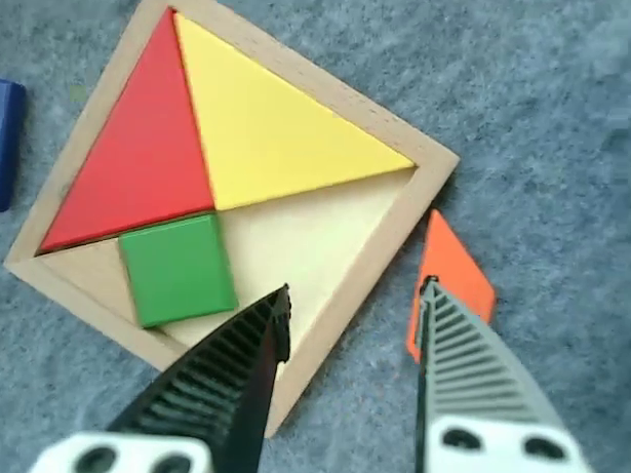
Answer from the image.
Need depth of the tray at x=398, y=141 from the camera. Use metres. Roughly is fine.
around 0.15 m
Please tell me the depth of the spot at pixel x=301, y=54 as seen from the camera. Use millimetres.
around 164 mm
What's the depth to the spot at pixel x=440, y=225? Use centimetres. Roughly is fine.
around 16 cm
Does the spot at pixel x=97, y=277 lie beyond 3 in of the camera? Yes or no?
yes
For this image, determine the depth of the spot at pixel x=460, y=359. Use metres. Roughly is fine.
around 0.09 m
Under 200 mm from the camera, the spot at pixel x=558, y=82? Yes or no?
yes
